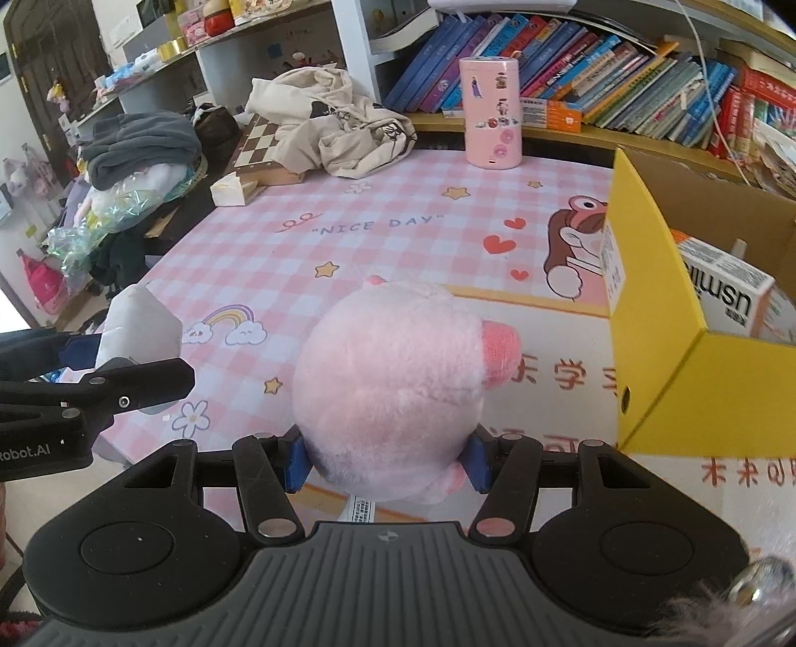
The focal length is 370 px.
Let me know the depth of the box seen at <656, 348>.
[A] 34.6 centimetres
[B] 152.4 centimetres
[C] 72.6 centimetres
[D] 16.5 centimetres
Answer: [D]
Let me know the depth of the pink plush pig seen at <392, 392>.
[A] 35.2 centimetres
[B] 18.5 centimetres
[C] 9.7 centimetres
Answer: [C]
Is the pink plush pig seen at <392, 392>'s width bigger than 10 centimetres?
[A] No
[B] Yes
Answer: [A]
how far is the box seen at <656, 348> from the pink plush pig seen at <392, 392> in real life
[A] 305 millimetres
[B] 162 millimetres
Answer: [B]
